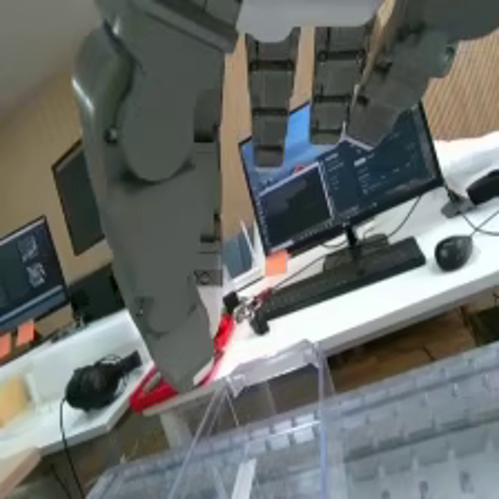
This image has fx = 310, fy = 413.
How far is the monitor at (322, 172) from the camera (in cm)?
90.0
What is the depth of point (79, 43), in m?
2.797
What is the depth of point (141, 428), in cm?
77.8
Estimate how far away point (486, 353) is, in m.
0.279
